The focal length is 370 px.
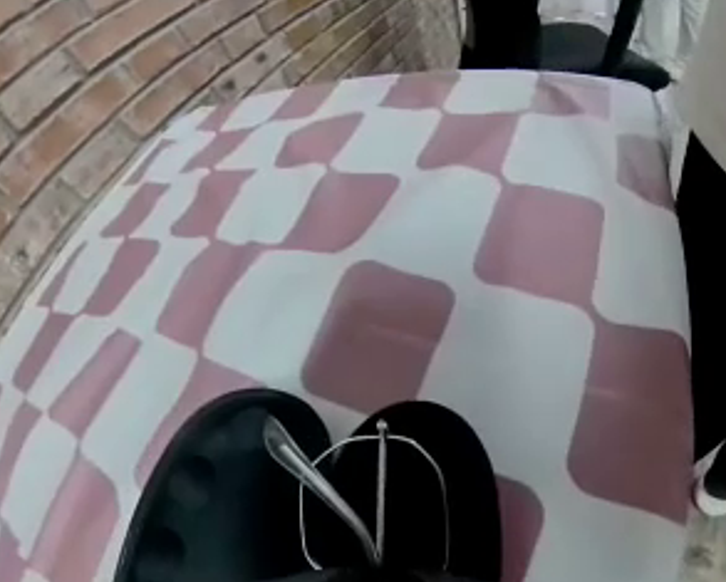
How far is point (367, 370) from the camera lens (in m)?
0.18

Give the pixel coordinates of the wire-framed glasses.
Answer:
[372, 491]

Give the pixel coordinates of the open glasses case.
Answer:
(182,526)

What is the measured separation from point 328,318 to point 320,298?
0.053ft

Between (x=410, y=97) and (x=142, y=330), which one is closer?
(x=142, y=330)

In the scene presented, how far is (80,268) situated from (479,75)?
44.4 centimetres

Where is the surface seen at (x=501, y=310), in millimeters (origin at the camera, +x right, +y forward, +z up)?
(69, 182, -8)

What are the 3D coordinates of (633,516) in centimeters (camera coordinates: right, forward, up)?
(10.8, 11.0, -8.3)

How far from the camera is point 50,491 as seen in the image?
188 mm

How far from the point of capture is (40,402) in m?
0.25

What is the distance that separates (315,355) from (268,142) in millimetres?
263

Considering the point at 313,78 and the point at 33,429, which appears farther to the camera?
the point at 313,78

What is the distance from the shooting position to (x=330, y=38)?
2.812 ft

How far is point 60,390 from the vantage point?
0.25 meters

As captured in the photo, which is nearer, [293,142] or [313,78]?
[293,142]

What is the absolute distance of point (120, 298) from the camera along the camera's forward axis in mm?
290

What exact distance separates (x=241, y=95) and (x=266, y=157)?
40.9cm

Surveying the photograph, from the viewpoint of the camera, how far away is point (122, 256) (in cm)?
33.1

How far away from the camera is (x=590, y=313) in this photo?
0.17 meters
